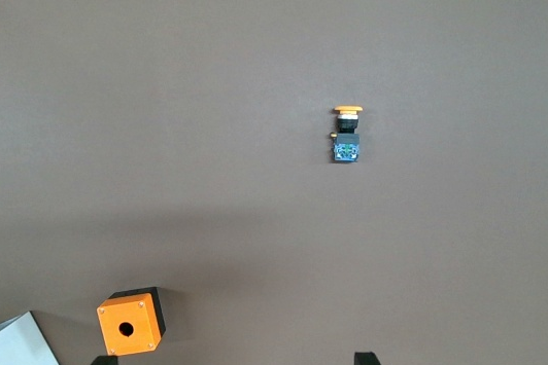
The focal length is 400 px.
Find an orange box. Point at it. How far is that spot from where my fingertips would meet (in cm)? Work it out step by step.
Where the fingertips would meet: at (236, 360), depth: about 16.4 cm
Orange box: at (131, 319), depth: about 56.6 cm
Ahead = object depth - fingertip depth = 56.6 - 16.4 = 40.2 cm
Right of the fingertips: about -17.7 cm
Down from the fingertips: about 8.8 cm
Straight-line distance = sqrt(ahead^2 + right^2 + down^2) = sqrt(40.2^2 + (-17.7)^2 + 8.8^2) = 44.8 cm
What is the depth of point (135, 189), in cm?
60.2
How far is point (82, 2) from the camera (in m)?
0.560
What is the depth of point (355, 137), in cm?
55.7
